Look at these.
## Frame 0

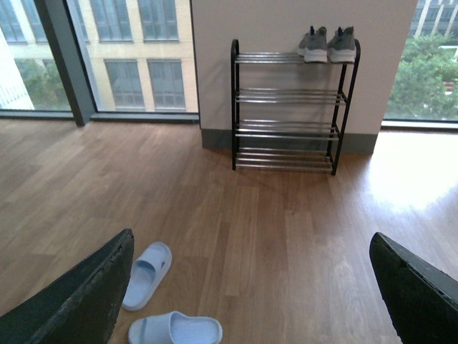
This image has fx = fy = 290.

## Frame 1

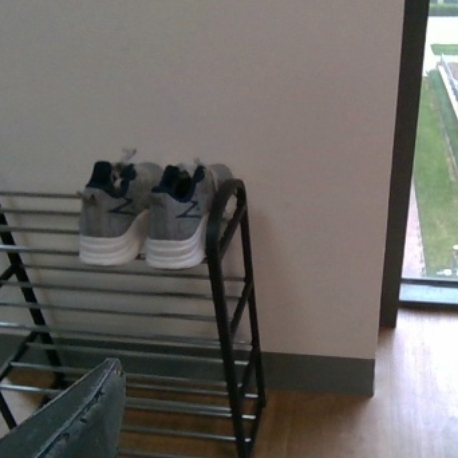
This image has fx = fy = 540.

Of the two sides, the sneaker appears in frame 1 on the left.
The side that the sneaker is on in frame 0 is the right.
